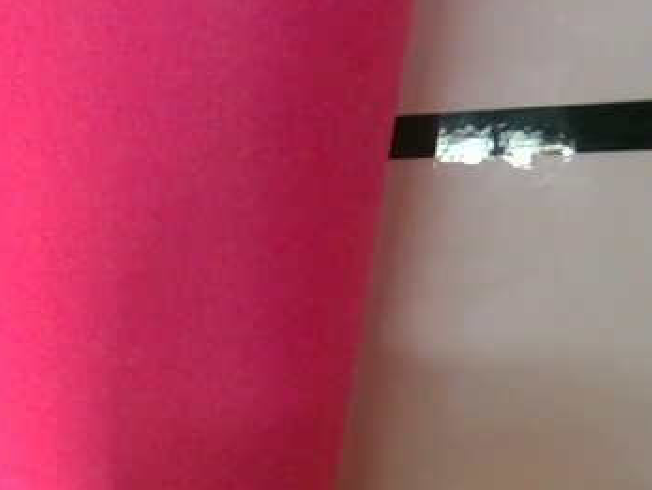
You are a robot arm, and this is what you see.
the depth at the sheet at (114, 221)? I need it in mm. Number only. Answer: 81
Kindly provide the distance between the spot at (253, 110) and the sheet at (114, 221). I need it in mm. Number only. Answer: 22
From the camera's point of view, is the spot at (247, 408) more than 40 mm away? Yes or no? Answer: Yes.
What's the camera's distance to the spot at (372, 449)? I need it in mm. Number only. Answer: 80
Work out how far the spot at (210, 178) is from the camera's viewpoint. I need it in mm. Number only. Answer: 75
If I drew a straight line from the spot at (372, 449) to the spot at (27, 479), how long would it be? I need it in mm. Number only. Answer: 52
Find the real distance, not the image one, between the spot at (210, 178) and the spot at (247, 408). I need it in mm. Number only. Answer: 25
Judging from the image, how far is the spot at (104, 80) from the spot at (434, 46)? I need it in mm. Number only. Answer: 34
